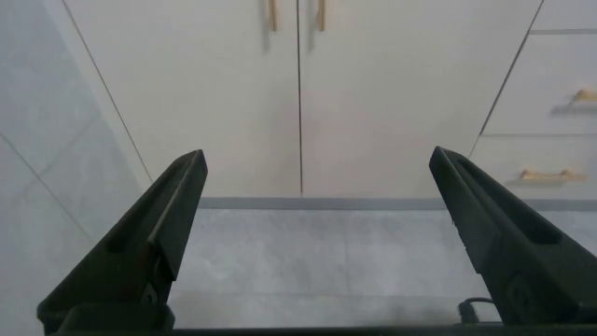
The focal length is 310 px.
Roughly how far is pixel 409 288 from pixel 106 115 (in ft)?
2.598

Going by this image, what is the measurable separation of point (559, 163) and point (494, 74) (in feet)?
1.093

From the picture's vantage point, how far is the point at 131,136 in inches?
27.02

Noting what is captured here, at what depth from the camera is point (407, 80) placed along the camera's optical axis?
0.578 meters

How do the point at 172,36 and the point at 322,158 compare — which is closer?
the point at 172,36

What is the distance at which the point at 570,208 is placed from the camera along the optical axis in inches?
34.40

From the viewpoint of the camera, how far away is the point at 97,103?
630 millimetres

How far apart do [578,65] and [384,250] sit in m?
0.555

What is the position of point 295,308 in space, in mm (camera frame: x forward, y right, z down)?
(705, -2, 317)

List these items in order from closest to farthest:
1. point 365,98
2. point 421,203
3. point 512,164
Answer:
point 365,98, point 512,164, point 421,203

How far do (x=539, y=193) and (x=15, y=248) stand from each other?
1.110 m

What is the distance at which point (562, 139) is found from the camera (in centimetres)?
66.3

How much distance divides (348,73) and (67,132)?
0.533 metres

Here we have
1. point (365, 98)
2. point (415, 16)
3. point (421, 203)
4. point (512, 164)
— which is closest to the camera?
point (415, 16)

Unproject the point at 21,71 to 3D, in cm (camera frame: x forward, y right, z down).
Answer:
(47.2, -42.6, -15.6)

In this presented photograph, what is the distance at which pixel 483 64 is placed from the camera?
55.2cm

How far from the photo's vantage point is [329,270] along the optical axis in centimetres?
77.2

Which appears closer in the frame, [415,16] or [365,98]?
[415,16]

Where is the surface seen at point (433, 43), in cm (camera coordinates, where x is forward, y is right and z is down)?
(53.0, 24.1, -22.4)

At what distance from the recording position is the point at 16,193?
0.468 m

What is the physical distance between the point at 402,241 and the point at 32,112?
842mm

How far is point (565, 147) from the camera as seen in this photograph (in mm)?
679

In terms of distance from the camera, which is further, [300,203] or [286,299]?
[300,203]
